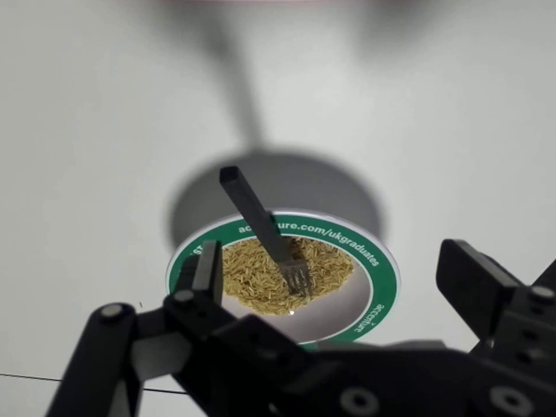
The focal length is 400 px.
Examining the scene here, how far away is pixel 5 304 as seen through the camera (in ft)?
1.24

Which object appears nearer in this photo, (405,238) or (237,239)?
(237,239)

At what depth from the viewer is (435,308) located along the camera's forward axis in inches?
14.68

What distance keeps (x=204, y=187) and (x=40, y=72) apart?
0.12 m

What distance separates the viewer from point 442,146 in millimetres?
259

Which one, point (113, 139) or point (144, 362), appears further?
point (113, 139)

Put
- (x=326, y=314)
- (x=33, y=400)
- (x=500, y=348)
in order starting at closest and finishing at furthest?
(x=500, y=348)
(x=326, y=314)
(x=33, y=400)

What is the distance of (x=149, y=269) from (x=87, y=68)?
17.8 centimetres

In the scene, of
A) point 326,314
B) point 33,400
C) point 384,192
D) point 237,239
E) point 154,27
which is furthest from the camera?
point 33,400

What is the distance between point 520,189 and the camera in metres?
0.28

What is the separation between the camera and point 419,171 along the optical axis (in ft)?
0.89

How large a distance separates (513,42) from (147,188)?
0.783ft

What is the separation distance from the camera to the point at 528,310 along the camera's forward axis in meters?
0.11

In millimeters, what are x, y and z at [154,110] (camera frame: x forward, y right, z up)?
(242, -77, 61)

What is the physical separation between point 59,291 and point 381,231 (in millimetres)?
296

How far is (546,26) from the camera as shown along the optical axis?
0.21 metres

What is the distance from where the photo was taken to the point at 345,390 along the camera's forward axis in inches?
2.87

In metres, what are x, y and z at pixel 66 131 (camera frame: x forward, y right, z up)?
(0.251, -0.139, 0.051)

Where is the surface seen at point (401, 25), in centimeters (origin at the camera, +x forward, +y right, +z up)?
(21.1, 6.4, 9.6)

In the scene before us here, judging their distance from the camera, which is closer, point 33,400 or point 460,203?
point 460,203

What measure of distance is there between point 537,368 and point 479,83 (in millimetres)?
191

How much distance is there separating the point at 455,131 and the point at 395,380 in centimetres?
20.8

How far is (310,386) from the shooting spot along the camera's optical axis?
0.240 feet
